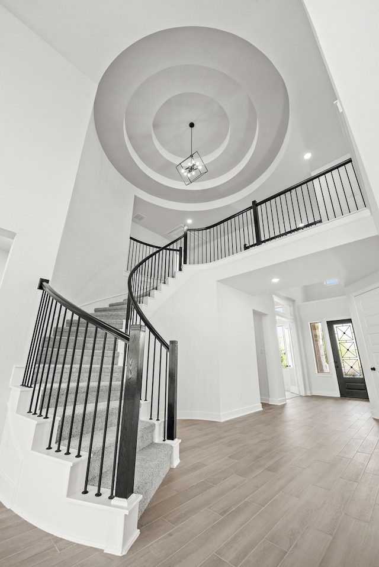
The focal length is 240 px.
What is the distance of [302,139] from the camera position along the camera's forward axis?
209 inches

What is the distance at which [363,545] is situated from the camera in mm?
1412

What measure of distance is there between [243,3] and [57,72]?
3.20 meters

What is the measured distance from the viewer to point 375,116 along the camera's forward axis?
111 centimetres

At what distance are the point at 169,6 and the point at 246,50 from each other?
1.52 m

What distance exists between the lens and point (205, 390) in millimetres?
4574

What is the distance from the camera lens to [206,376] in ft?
15.2

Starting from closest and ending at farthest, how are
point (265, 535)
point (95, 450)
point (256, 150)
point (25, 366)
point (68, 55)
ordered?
point (265, 535) → point (95, 450) → point (25, 366) → point (68, 55) → point (256, 150)

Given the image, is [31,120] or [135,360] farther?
[31,120]

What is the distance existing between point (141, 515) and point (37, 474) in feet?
2.60

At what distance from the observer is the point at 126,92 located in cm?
502

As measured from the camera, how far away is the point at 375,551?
136 centimetres

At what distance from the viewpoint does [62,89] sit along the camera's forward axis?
4012mm

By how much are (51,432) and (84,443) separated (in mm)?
336

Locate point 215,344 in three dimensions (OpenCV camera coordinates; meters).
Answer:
(0.53, 1.21, 4.70)

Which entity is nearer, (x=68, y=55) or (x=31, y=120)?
(x=31, y=120)

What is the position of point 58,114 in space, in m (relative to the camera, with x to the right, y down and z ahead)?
(-2.13, -2.75, 3.83)

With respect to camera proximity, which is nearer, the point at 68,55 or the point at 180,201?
the point at 68,55

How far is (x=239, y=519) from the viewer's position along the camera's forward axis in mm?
1636

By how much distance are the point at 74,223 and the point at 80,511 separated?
14.6ft

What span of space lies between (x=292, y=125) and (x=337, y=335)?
6384mm

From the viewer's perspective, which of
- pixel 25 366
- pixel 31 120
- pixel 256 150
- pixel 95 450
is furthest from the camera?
pixel 256 150

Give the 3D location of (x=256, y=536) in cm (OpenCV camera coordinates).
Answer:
(42, 159, 148)
